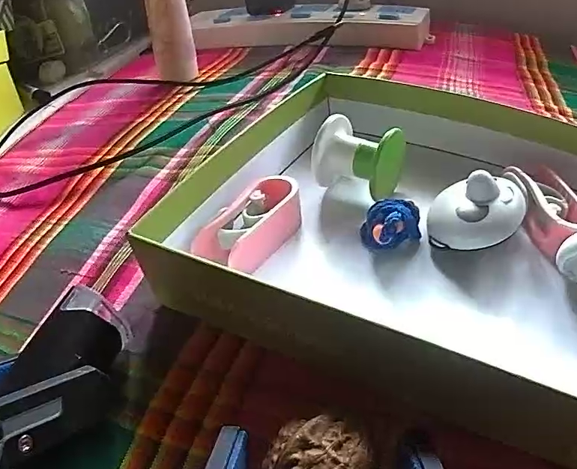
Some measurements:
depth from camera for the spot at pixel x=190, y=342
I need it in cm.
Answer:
15.8 centimetres.
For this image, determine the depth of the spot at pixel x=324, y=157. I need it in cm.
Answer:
19.7 centimetres.
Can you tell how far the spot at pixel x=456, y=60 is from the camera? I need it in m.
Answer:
0.353 metres.
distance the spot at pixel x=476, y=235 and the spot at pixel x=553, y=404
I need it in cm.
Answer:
7.9 centimetres.
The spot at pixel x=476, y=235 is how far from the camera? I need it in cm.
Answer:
15.8 centimetres.
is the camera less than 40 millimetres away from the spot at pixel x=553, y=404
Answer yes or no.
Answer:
No.
